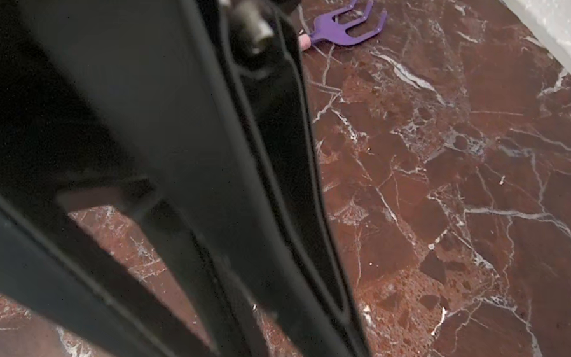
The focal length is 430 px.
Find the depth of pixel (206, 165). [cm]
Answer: About 6.2cm from the camera.
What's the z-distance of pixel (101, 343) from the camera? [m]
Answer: About 0.073m.
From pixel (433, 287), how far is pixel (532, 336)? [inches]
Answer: About 3.5in.
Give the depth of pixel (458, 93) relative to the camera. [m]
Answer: I'd estimate 0.529m.
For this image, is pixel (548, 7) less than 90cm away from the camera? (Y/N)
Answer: Y.
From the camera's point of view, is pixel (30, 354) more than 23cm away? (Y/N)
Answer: Y.
